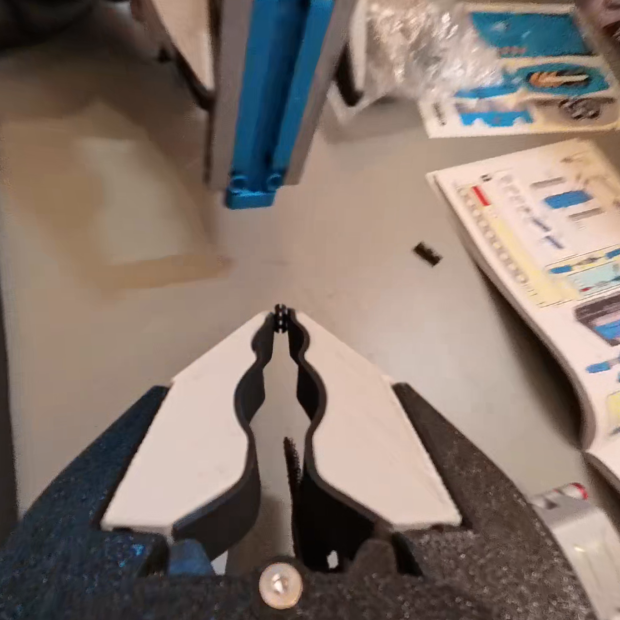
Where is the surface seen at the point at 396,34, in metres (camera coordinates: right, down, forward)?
(0.047, -0.153, 0.233)

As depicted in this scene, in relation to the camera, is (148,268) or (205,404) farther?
(148,268)

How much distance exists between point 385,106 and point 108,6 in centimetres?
19.7

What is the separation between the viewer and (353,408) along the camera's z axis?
0.086 m

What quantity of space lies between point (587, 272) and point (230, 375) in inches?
8.83

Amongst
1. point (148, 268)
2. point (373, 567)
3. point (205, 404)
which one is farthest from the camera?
point (148, 268)

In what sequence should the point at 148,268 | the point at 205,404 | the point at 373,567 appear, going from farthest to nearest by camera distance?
1. the point at 148,268
2. the point at 205,404
3. the point at 373,567

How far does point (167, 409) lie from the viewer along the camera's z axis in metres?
0.083

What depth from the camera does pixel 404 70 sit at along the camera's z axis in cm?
23.2

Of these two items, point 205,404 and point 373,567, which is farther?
point 205,404

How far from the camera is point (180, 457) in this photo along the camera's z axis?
2.78 inches

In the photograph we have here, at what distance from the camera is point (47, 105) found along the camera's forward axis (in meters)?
0.220

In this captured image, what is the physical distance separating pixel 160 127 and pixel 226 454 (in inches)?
8.70

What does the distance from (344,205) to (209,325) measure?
10.9 centimetres

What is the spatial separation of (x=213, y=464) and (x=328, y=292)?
5.62 inches

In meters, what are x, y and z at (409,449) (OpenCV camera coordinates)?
(0.020, 0.030, 0.075)

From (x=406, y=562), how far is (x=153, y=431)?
0.056 meters

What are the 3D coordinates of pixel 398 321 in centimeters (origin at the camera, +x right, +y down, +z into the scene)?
(4.7, 0.9, 20.4)

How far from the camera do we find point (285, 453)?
16.3cm

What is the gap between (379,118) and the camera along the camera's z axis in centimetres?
26.4

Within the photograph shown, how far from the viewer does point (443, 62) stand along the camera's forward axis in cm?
25.3

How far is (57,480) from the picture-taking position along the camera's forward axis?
6.4 centimetres
